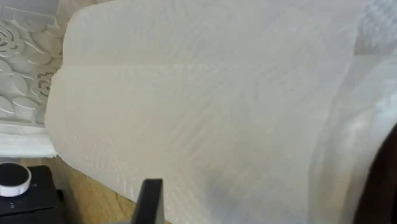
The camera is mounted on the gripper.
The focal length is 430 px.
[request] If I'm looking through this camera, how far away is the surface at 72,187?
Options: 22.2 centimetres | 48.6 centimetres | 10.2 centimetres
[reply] 48.6 centimetres
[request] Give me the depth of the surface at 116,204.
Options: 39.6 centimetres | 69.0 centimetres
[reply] 39.6 centimetres
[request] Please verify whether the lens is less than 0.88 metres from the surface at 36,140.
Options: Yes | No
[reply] Yes
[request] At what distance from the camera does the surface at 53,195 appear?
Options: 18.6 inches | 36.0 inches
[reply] 18.6 inches
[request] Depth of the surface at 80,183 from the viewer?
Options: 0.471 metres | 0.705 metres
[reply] 0.471 metres
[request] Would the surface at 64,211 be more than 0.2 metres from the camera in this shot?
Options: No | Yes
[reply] Yes
